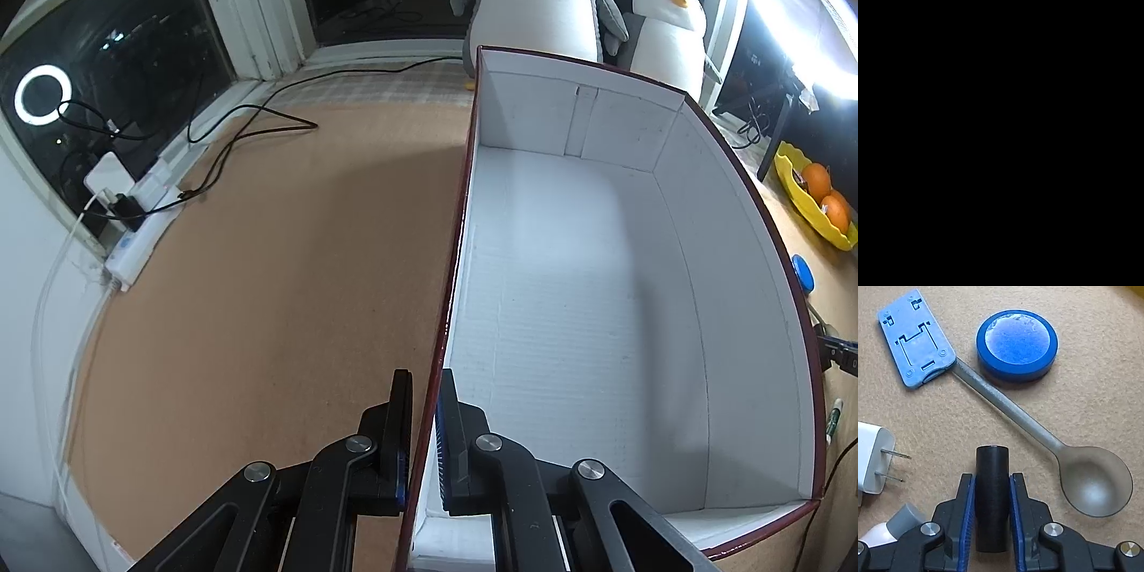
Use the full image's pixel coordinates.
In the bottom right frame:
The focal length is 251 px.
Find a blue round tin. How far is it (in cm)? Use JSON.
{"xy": [1016, 346], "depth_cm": 14.2}
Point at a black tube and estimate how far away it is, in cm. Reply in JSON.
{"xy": [991, 459], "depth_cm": 11.8}
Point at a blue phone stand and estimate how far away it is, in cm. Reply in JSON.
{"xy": [914, 344], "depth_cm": 15.3}
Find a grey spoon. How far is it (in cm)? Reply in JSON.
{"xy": [1096, 483], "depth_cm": 12.0}
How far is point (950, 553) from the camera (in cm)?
7.0
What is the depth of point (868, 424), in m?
0.121
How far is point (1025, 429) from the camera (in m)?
0.137
